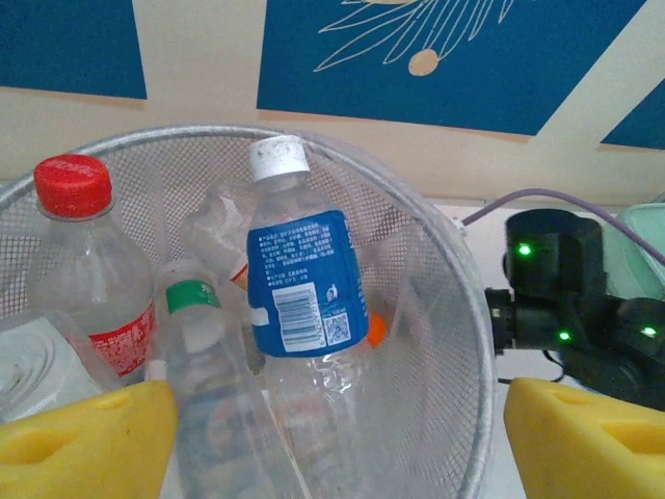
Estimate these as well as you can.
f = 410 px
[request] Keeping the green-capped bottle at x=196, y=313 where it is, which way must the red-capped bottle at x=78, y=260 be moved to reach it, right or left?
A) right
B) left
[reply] A
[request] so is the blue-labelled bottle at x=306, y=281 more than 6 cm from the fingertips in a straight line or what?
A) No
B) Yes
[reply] B
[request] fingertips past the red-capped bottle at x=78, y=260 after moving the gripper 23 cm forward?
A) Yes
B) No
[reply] A
